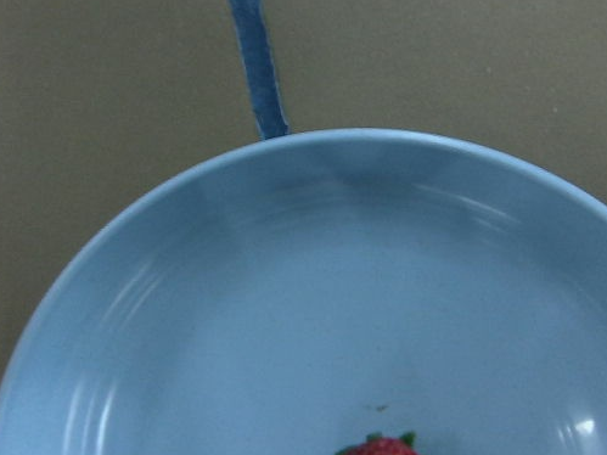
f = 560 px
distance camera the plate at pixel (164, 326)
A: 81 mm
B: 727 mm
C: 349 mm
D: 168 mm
D: 168 mm
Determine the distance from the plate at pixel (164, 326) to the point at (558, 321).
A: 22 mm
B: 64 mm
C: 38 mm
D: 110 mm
D: 110 mm
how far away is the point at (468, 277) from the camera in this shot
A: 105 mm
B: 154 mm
B: 154 mm
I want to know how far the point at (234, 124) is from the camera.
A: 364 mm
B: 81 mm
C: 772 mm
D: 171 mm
D: 171 mm
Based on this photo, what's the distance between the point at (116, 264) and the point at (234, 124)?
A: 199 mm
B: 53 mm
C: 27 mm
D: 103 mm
B: 53 mm
